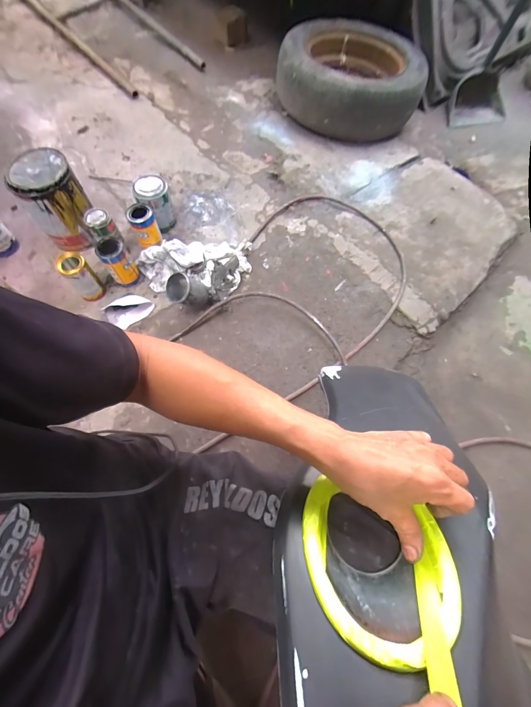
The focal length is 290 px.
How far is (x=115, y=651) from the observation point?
0.254 m

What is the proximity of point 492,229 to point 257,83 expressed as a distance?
1213 mm

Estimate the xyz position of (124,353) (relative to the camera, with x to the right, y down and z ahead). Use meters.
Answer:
(-0.135, 0.000, 0.282)

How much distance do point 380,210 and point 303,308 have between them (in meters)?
0.518

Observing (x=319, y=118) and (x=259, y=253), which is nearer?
(x=259, y=253)

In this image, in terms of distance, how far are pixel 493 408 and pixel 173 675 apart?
921 millimetres

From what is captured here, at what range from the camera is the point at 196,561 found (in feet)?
1.107

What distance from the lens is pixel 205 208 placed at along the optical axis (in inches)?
39.58

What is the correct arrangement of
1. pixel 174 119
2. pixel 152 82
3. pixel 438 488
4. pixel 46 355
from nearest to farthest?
pixel 46 355, pixel 438 488, pixel 174 119, pixel 152 82

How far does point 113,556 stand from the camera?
0.270 meters

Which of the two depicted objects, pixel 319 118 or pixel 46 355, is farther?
pixel 319 118

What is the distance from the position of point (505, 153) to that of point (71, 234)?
1.745m

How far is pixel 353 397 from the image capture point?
491mm

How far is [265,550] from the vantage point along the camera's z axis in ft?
1.065

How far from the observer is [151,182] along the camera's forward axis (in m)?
0.878

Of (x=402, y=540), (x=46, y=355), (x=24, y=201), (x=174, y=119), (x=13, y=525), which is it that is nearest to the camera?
(x=13, y=525)

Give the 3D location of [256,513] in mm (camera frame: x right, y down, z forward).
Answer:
(-11, 189, 345)

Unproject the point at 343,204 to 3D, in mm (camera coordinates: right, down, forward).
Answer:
(279, -531, 1047)

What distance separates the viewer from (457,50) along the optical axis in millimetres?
1247

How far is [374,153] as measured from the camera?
117.1cm

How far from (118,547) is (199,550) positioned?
98 millimetres

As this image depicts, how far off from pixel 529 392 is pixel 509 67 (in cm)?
174.5

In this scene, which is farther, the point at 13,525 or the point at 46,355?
the point at 46,355
